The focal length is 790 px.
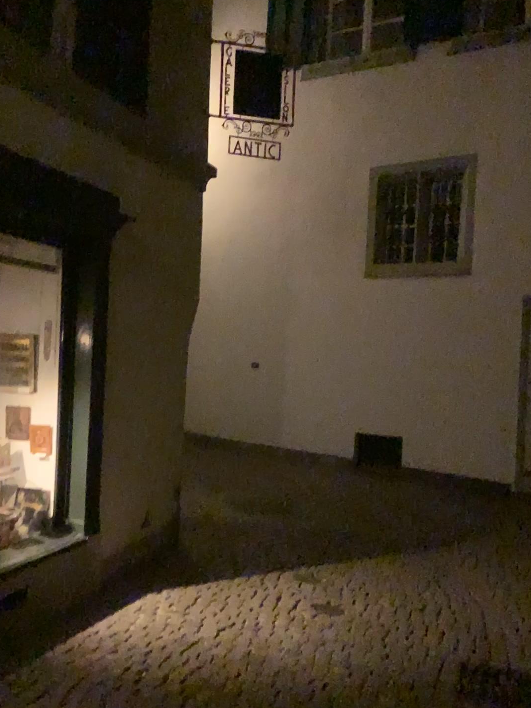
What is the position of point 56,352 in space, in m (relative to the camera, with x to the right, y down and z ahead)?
(-1.25, -0.01, 4.72)

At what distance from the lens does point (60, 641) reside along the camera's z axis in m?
4.01

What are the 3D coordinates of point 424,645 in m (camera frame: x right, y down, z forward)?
(0.88, 1.62, 4.40)

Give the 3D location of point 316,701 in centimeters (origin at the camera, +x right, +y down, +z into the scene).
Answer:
(23, 158, 359)

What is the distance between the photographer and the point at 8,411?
188 inches

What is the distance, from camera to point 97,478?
491 centimetres

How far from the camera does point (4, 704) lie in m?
3.28

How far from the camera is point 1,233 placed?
412 centimetres

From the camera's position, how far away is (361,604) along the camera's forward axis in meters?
4.91

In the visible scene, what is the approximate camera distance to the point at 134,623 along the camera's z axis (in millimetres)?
4298

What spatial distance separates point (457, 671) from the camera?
4.09 metres

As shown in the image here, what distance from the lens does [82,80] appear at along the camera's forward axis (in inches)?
181
